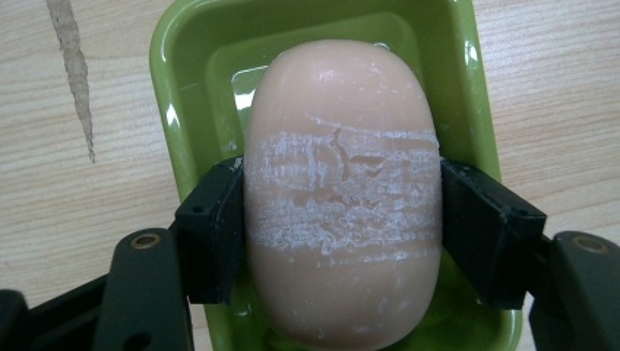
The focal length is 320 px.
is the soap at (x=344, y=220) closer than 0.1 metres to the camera Yes
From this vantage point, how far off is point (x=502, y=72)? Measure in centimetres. 12.3 centimetres
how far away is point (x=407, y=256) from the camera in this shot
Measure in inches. 2.9 inches
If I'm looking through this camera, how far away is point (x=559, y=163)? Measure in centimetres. 12.5 centimetres
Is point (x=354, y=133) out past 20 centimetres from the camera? No
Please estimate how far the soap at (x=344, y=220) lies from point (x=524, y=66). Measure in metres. 0.106 metres
